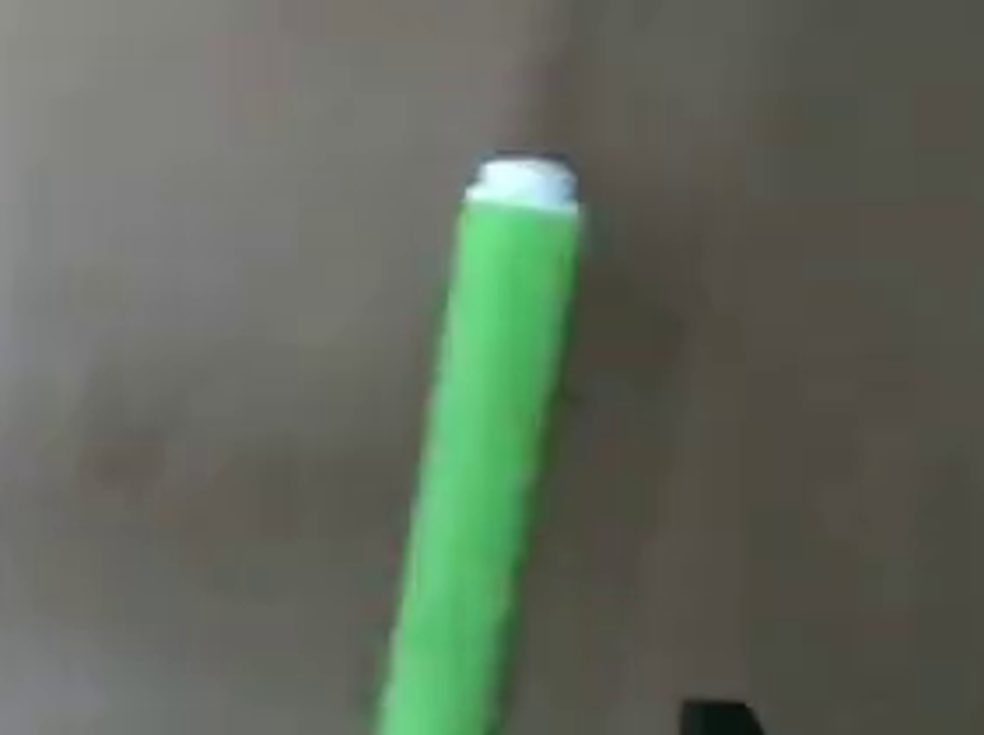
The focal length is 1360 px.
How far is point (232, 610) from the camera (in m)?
0.18
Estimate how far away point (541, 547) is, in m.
0.18
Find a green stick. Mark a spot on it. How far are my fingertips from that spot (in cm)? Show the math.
Where the fingertips would meet: at (287, 719), depth ≈ 15.6 cm
Green stick: at (488, 390), depth ≈ 16.7 cm
Ahead = object depth - fingertip depth = 16.7 - 15.6 = 1.1 cm
Right of the fingertips ≈ 2.4 cm
Down from the fingertips ≈ -3.7 cm
Distance = sqrt(ahead^2 + right^2 + down^2) = sqrt(1.1^2 + 2.4^2 + (-3.7)^2) = 4.5 cm
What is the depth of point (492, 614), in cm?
17.2
